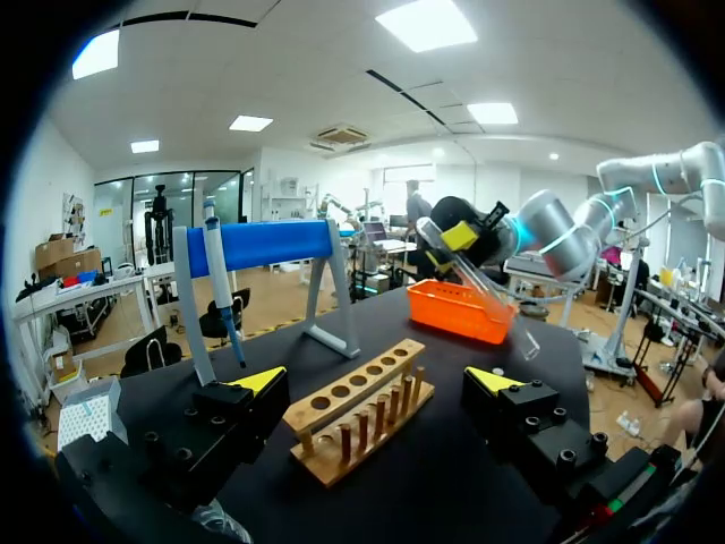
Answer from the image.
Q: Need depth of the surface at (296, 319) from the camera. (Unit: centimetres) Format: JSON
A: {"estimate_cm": 242.6}
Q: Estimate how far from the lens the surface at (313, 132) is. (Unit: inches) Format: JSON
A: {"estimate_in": 138.2}
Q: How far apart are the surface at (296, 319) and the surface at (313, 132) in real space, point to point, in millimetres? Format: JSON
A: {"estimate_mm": 3229}
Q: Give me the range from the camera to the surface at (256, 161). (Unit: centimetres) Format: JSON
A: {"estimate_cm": 413.0}
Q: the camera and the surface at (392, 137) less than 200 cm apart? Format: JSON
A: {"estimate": false}
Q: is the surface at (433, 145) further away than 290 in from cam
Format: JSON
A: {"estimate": false}
